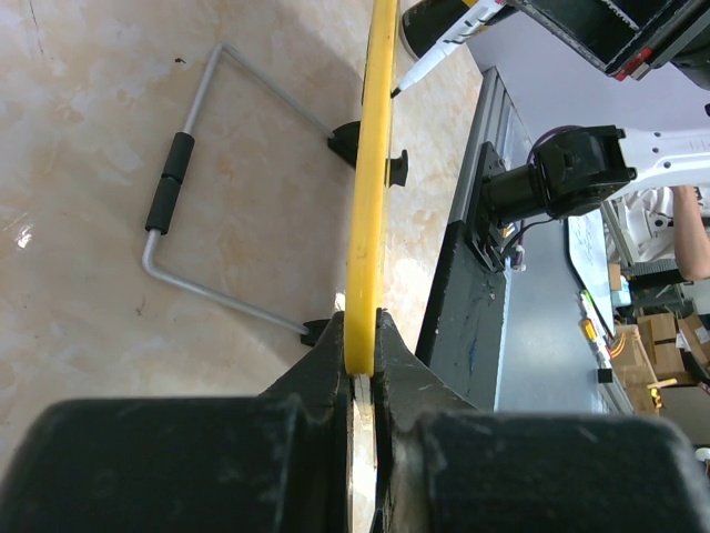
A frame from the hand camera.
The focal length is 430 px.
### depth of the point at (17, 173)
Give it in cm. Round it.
16

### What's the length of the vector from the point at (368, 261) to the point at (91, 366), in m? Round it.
0.15

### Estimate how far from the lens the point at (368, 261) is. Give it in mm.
80

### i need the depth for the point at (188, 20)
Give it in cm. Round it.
24

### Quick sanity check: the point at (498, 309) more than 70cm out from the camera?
no

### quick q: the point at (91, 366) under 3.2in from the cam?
no

